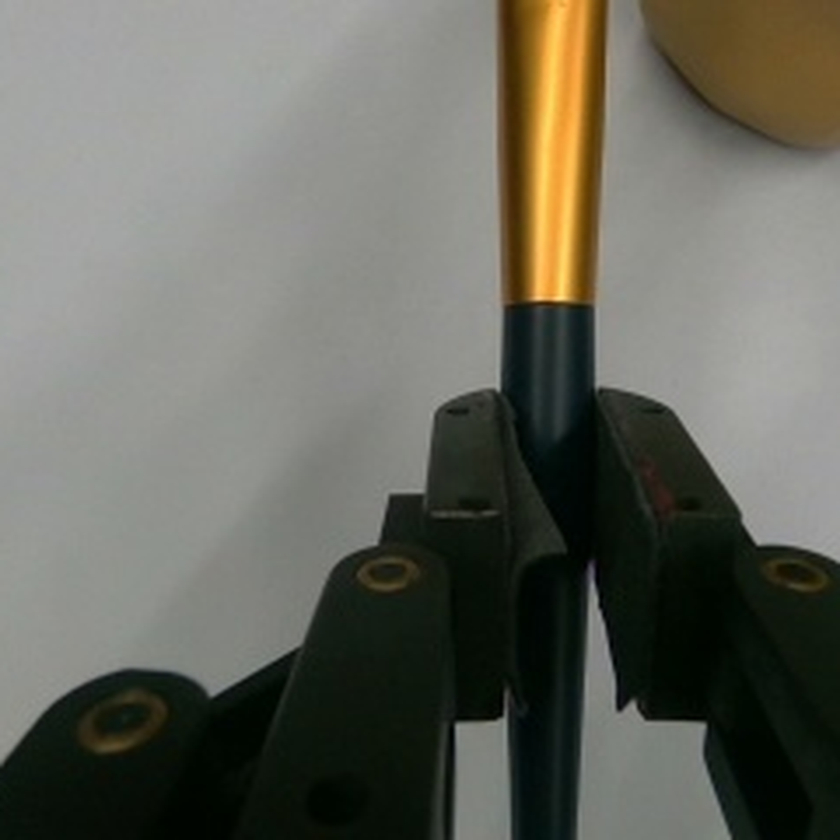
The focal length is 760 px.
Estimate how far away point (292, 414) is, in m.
0.169
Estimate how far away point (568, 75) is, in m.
0.085
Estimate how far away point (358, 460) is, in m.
0.167
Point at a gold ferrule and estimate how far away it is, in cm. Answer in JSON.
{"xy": [551, 47], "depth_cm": 8.5}
